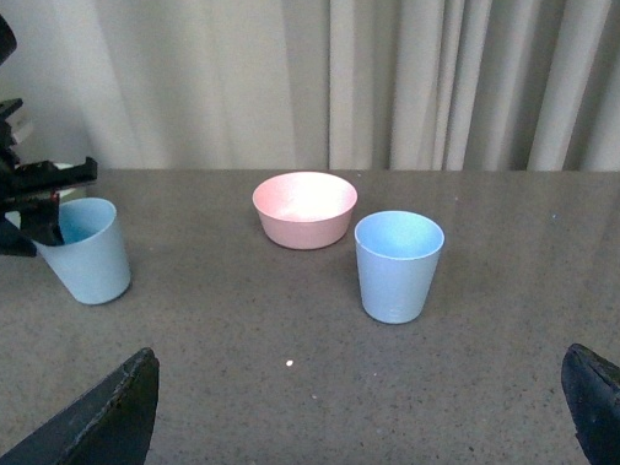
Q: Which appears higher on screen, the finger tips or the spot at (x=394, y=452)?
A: In the frame, the finger tips appear higher than the spot at (x=394, y=452).
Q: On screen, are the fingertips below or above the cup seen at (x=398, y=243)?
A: The fingertips appear below the cup seen at (x=398, y=243) in the image.
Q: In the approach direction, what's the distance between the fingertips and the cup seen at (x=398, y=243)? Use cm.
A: 32.8 cm or so.
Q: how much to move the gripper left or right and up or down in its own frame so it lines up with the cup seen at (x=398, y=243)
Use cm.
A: Go 6.6 cm to the right and 15.7 cm down.
